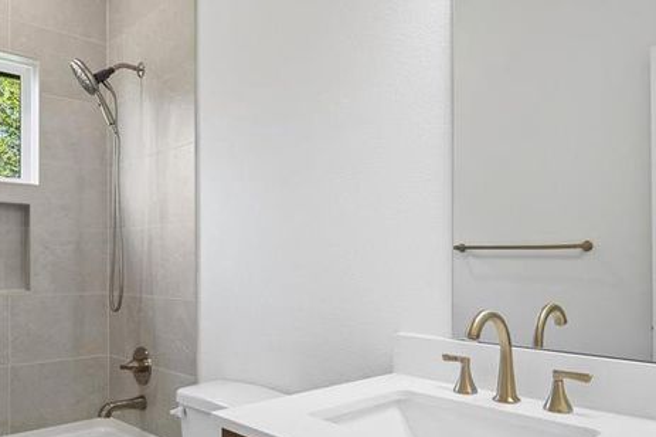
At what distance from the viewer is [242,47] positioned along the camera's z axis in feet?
7.00

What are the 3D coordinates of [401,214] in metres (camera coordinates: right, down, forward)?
(0.19, 0.00, 1.56)

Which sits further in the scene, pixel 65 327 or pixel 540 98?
pixel 65 327

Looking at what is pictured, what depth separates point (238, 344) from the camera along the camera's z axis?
2.07 meters

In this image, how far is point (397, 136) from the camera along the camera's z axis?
1.59 metres

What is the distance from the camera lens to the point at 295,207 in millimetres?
1874

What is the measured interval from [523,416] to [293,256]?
3.13 feet

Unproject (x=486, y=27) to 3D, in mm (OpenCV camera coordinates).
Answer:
(363, -430, 1418)

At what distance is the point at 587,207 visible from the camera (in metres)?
1.22

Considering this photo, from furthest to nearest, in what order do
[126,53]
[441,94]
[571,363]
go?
[126,53]
[441,94]
[571,363]

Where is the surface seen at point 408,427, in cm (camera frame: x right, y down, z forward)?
(17, 45, 124)

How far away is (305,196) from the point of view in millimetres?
1841

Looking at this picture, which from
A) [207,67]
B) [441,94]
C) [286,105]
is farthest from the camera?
[207,67]

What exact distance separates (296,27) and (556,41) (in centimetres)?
86

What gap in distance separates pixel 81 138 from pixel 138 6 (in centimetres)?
65

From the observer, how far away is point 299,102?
1.88 meters

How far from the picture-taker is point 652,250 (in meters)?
1.13

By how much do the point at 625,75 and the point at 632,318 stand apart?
18.6 inches

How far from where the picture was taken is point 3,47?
8.60ft

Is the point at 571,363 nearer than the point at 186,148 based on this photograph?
Yes

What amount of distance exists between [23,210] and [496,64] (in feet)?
7.18

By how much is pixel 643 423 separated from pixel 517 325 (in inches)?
12.8

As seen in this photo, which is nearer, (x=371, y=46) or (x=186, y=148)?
(x=371, y=46)
